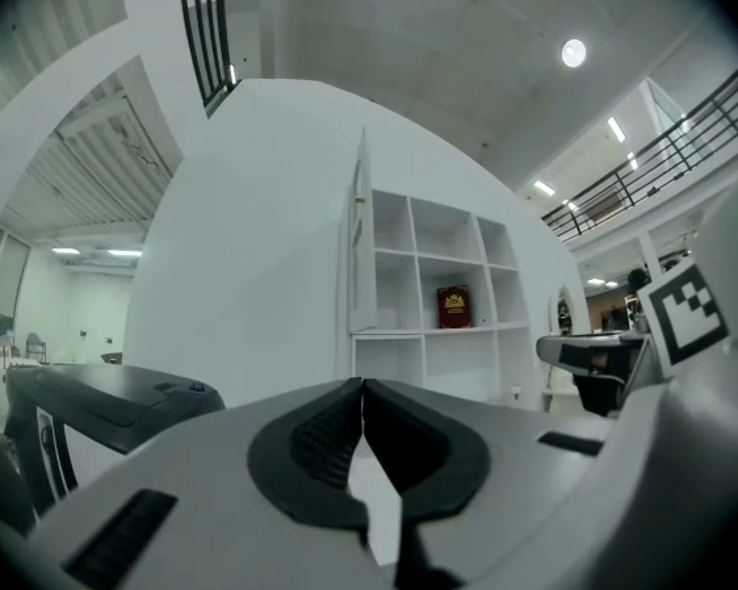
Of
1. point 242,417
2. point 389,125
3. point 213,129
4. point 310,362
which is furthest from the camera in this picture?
point 389,125

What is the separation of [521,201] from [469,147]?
167.33 inches

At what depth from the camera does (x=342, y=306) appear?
844 mm

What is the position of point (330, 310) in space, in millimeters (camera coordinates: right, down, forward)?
(-186, 77, 946)

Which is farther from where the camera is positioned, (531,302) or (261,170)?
(531,302)

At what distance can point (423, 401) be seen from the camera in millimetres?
83

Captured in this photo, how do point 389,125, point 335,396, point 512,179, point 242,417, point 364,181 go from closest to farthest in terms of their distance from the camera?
point 242,417 → point 335,396 → point 364,181 → point 389,125 → point 512,179

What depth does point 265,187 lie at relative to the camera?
1.00 m

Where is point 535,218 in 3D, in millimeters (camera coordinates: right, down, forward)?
(1887, -825, 1781)

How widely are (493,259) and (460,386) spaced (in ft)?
2.68

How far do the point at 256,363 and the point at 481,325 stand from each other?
1092 mm

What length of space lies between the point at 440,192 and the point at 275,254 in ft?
4.17

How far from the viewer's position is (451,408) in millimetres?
75

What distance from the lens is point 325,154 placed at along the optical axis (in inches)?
46.29

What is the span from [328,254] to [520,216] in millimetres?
1985

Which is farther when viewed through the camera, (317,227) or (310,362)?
(317,227)

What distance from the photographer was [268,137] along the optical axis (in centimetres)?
109.4

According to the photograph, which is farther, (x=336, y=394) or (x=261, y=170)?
(x=261, y=170)

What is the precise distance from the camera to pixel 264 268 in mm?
902

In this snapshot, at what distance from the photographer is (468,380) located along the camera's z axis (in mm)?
1046

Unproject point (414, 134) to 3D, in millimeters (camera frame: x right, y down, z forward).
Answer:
(445, -1510, 1527)

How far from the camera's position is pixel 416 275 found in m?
0.81

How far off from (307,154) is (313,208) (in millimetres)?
485
